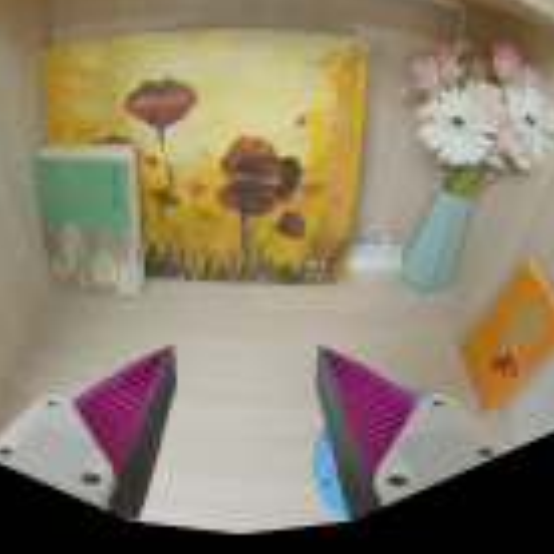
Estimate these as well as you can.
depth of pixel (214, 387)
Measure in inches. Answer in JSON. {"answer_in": 18.0}
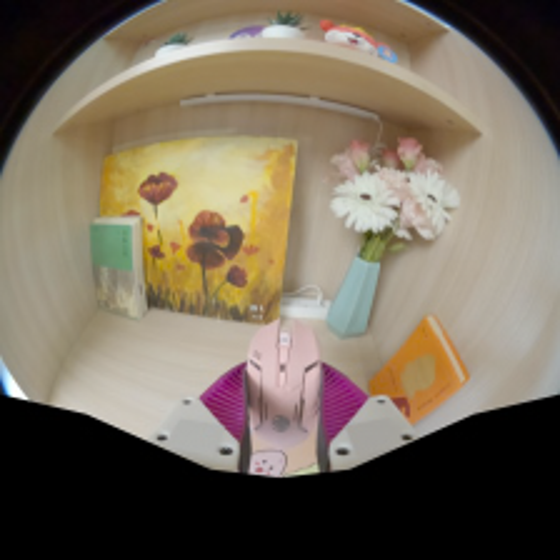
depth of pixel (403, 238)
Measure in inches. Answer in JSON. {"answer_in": 15.3}
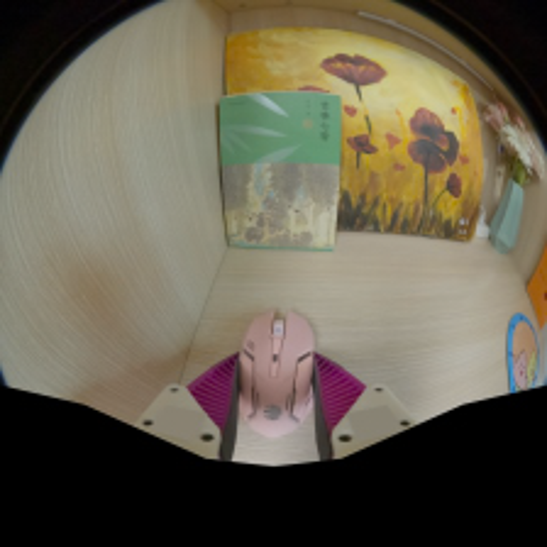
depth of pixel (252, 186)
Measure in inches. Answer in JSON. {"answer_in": 11.0}
